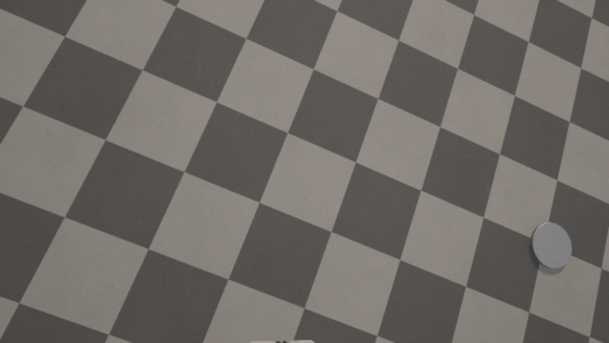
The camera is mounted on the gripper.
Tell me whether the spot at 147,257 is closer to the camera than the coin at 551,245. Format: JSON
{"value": true}
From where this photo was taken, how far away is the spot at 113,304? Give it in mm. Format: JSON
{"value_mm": 191}
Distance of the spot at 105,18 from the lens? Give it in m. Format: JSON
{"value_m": 0.215}
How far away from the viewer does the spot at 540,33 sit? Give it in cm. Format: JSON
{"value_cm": 27.2}
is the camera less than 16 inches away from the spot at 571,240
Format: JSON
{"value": true}
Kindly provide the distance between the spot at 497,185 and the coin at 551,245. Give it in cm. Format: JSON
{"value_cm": 4.5}
